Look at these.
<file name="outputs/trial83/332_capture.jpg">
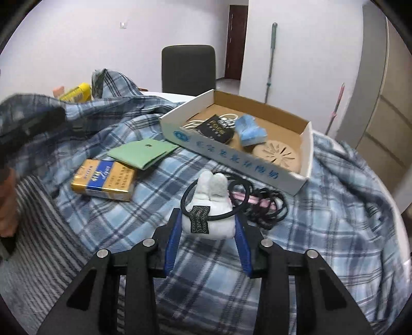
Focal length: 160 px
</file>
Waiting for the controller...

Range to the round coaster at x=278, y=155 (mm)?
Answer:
238 mm
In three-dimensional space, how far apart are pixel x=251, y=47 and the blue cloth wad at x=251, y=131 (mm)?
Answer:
1224 mm
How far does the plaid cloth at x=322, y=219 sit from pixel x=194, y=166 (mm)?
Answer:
201 mm
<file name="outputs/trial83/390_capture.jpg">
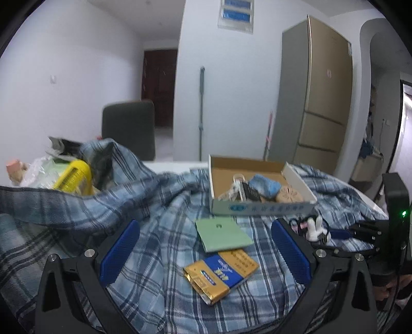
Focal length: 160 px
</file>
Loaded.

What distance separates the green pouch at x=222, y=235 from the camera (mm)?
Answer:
224 mm
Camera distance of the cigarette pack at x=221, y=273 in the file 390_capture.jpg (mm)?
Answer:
162 mm
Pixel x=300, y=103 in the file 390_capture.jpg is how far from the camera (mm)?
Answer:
925 mm
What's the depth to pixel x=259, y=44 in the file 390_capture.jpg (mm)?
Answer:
1026 mm
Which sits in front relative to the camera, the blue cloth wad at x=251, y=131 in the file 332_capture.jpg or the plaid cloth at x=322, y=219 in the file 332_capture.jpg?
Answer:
the plaid cloth
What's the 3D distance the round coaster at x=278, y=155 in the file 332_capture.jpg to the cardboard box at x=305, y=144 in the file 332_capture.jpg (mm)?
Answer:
73 mm
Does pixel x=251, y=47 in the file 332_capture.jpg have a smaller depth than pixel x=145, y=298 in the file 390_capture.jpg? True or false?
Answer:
false
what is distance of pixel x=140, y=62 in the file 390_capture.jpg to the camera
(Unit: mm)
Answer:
2973 mm
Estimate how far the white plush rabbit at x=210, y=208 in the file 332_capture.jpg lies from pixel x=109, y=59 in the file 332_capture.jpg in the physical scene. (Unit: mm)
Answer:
1880 mm
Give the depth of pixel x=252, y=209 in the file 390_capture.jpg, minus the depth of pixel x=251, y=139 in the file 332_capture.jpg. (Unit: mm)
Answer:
50 mm
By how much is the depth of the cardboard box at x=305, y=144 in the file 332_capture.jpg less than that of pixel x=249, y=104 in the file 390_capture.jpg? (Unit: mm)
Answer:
1067 mm
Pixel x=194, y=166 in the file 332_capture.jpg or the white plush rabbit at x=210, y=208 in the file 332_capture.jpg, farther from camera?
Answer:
pixel x=194, y=166 in the file 332_capture.jpg
